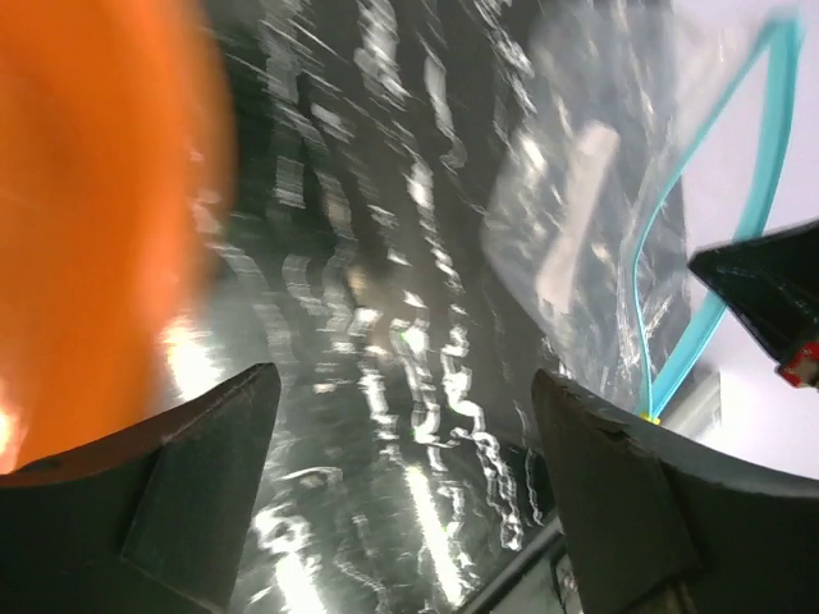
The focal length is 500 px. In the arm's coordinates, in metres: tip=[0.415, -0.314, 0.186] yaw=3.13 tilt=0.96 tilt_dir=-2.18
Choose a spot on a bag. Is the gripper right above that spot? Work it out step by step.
Bag: at (602, 218)
Where the gripper would land: (218, 315)
Offset right in the image ≈ 0.372 m
Offset up in the image ≈ 0.072 m
Image right, in the arm's axes = (cos(yaw), sin(yaw)) = (cos(3.13), sin(3.13)) = (-1.000, 0.012)
Image up, in the arm's axes = (-sin(yaw), cos(yaw)) = (-0.012, -1.000)
Move = offset right × image right + offset up × image up = 0.372 × (-1.000, 0.012) + 0.072 × (-0.012, -1.000) = (-0.373, -0.068) m
Target = tip + move = (0.415, -0.314) + (-0.373, -0.068) = (0.042, -0.382) m
Distance to move = √((-0.373)² + (-0.068)²) = 0.379 m
Lined up (within 0.02 m)? 0.379 ≥ 0.02, so no
